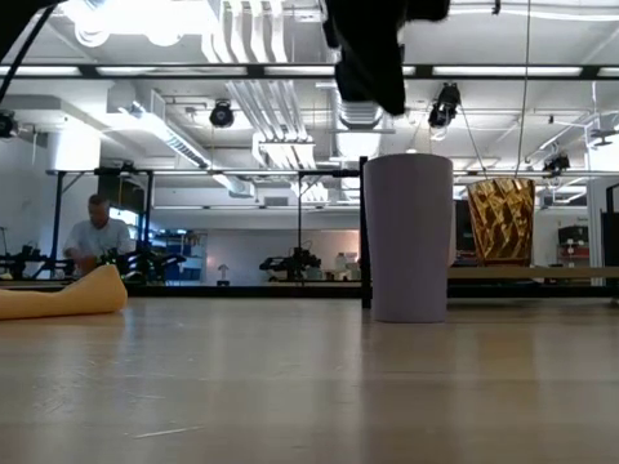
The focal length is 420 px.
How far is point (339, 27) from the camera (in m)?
0.318
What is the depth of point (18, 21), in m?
0.397
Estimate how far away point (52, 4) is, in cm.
41.2
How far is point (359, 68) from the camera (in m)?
0.357
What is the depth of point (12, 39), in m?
0.400
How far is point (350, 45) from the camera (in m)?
0.324
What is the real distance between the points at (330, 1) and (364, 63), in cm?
6.2
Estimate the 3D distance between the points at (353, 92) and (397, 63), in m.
0.122
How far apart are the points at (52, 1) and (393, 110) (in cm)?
35.7
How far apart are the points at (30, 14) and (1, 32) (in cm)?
3.2
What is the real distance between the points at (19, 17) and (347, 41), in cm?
32.3
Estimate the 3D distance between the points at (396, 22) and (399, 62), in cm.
3.4
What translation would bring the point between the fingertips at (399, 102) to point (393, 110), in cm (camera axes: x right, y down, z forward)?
-0.3, 0.4, 0.6
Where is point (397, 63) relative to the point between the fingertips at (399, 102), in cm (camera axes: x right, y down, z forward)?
-0.2, -2.6, -1.0
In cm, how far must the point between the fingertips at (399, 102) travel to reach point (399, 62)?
2.9
